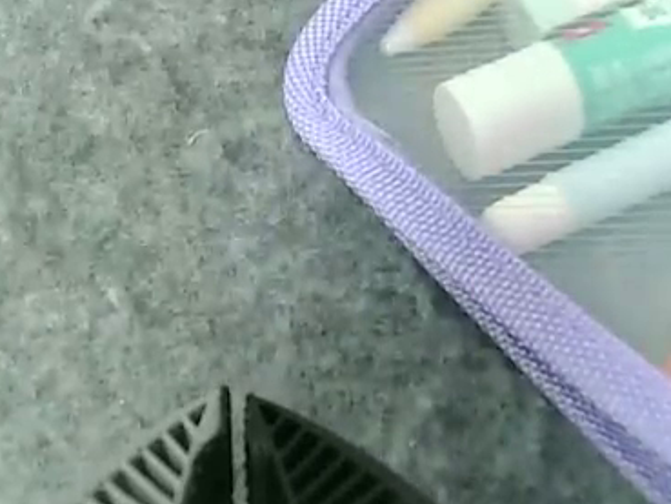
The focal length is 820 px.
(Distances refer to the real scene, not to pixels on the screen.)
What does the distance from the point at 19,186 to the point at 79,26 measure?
0.039 meters

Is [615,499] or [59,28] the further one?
[59,28]

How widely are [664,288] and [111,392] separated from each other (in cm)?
10.6

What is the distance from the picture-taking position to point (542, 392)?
0.510 feet

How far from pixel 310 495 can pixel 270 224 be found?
0.071 m

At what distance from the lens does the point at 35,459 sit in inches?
5.99

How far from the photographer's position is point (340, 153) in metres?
0.160

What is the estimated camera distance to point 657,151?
0.540ft

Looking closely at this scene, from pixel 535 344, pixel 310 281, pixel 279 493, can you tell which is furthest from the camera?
pixel 310 281

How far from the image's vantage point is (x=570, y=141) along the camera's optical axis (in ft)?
0.545

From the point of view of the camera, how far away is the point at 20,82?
177mm

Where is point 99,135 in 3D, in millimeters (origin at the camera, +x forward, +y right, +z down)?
(173, -50, -25)

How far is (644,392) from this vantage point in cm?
13.3

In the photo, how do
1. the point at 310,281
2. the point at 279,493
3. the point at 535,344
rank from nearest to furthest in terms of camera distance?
the point at 279,493 < the point at 535,344 < the point at 310,281

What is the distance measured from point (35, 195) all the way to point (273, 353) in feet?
0.198

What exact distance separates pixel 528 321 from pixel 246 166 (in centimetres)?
6.6

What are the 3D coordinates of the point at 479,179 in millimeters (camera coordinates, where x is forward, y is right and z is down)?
(165, 28, -14)

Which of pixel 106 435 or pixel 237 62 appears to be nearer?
pixel 106 435

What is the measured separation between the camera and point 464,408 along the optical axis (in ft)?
0.508

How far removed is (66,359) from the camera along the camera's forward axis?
0.158m

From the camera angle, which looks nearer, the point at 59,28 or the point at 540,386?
the point at 540,386

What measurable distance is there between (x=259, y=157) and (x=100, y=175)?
33mm

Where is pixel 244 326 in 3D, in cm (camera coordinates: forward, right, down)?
(16.0, -1.8, 1.5)
